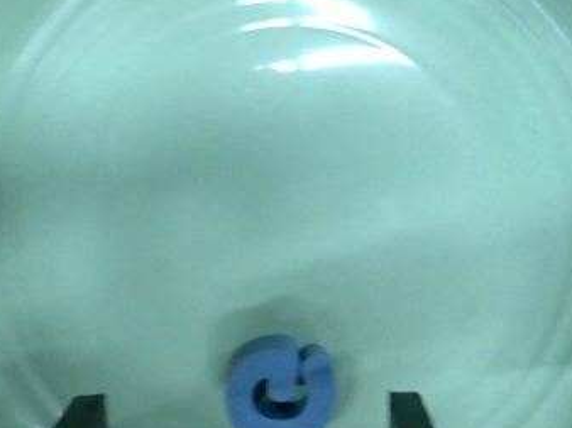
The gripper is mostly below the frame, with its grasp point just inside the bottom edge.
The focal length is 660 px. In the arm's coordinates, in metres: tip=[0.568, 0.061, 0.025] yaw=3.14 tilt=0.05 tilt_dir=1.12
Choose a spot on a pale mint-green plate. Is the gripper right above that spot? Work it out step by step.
Pale mint-green plate: pixel (303, 88)
Where the gripper would land: (251, 390)
Offset right in the image ≈ 0.015 m
Offset up in the image ≈ 0.081 m
Image right, in the arm's axes = (cos(yaw), sin(yaw)) = (cos(3.14), sin(3.14)) = (-1.000, 0.002)
Image up, in the arm's axes = (-sin(yaw), cos(yaw)) = (-0.002, -1.000)
Move = offset right × image right + offset up × image up = 0.015 × (-1.000, 0.002) + 0.081 × (-0.002, -1.000) = (-0.015, -0.081) m
Target = tip + move = (0.568, 0.061) + (-0.015, -0.081) = (0.553, -0.020) m
Distance to move = √((-0.015)² + (-0.081)²) = 0.082 m
Lined up (within 0.02 m)? 0.082 ≥ 0.02, so no
